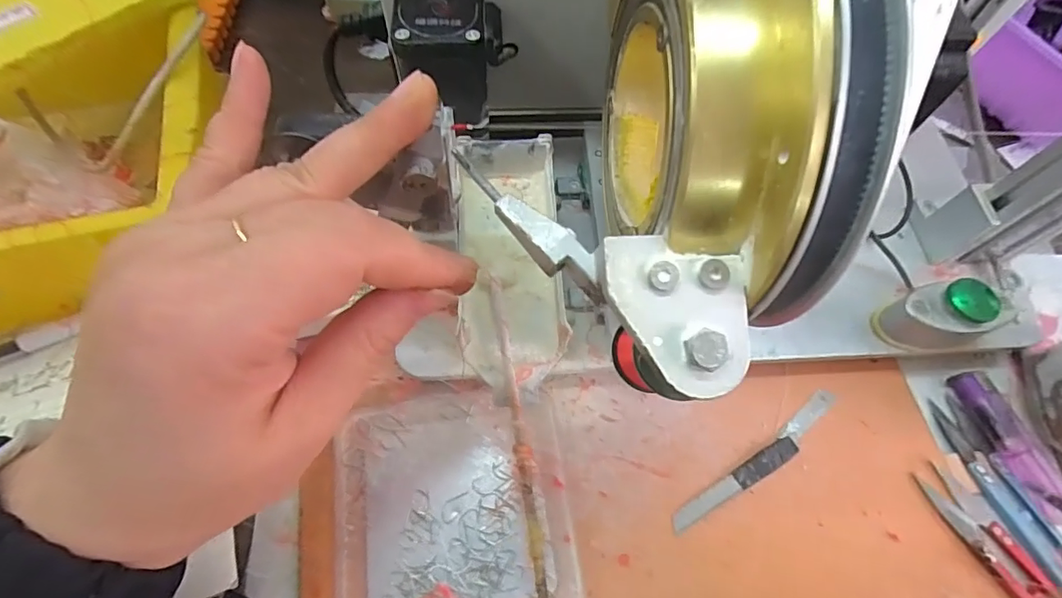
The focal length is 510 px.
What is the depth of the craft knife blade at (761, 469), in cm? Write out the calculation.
Edge pixels: (676, 533), (834, 399)
Physical span ≈ 10.4 cm
Span in the image = √((834 − 676)² + (533 − 399)²) = 207 px
Distance from the camera = focal length × physical span / span in the image = 510 × 10.4 / 207 = 25.6 cm
